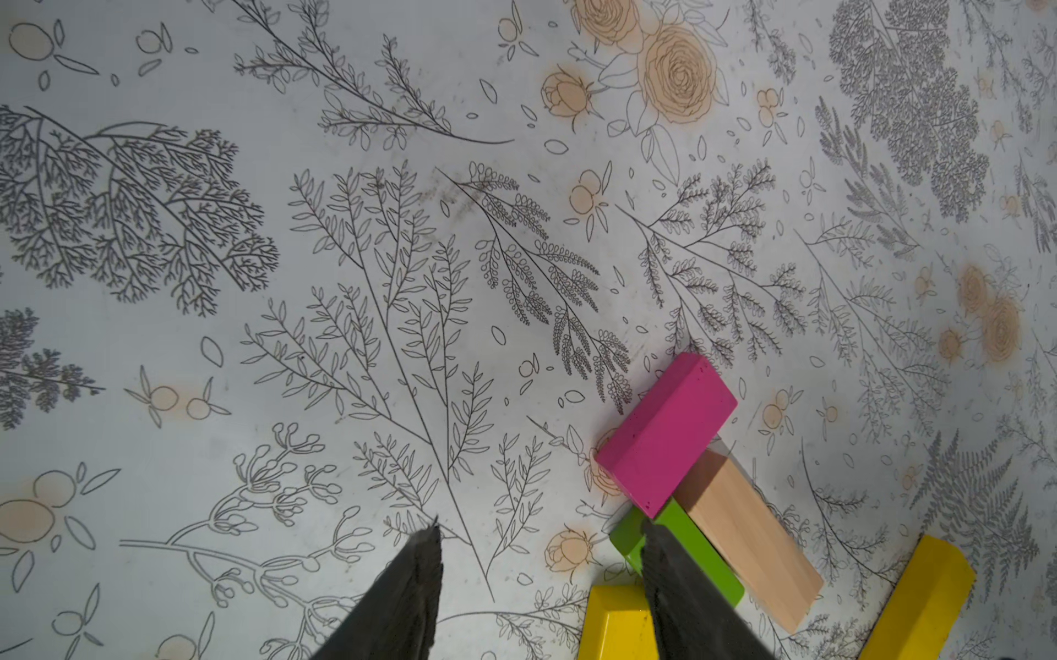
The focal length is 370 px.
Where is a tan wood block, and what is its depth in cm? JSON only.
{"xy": [717, 498], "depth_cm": 16.0}
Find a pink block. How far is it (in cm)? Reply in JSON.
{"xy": [658, 443], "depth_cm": 15.1}
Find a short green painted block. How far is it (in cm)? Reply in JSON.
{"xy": [629, 542], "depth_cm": 15.2}
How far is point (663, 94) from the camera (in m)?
0.160
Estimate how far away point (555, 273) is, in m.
0.148
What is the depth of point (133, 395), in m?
0.109
